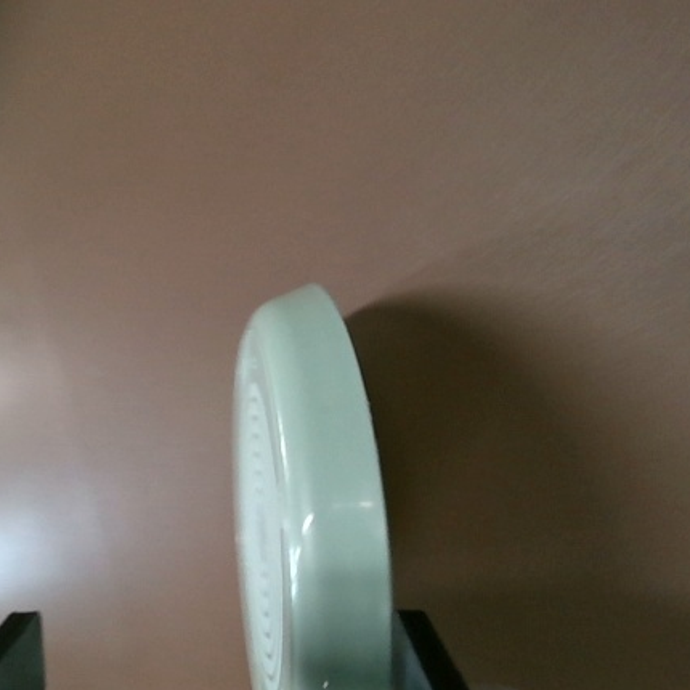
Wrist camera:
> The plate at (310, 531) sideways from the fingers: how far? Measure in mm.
right by 23
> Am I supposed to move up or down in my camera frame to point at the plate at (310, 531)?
up
